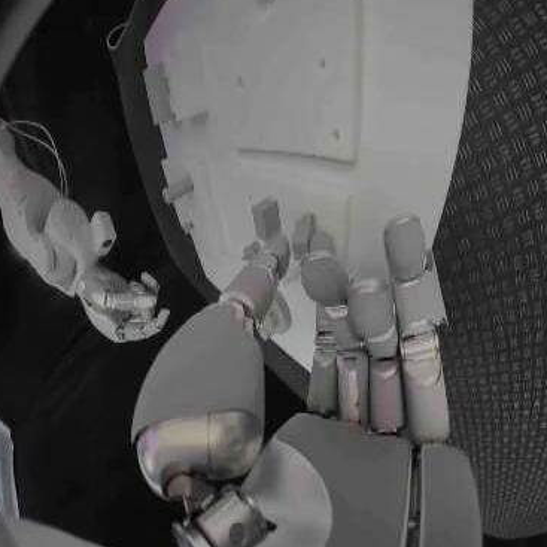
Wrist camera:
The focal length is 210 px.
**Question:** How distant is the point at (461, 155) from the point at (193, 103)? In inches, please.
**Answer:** That's roughly 8.2in.

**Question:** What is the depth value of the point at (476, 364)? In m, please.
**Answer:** Estimated at 0.086m.

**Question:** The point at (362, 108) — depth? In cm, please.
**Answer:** 8.5cm from the camera.

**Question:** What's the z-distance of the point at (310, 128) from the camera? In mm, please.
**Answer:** It's 105mm away.

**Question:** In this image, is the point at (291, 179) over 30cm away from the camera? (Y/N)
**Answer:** N

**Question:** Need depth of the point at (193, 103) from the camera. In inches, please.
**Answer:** That's 6.4in.

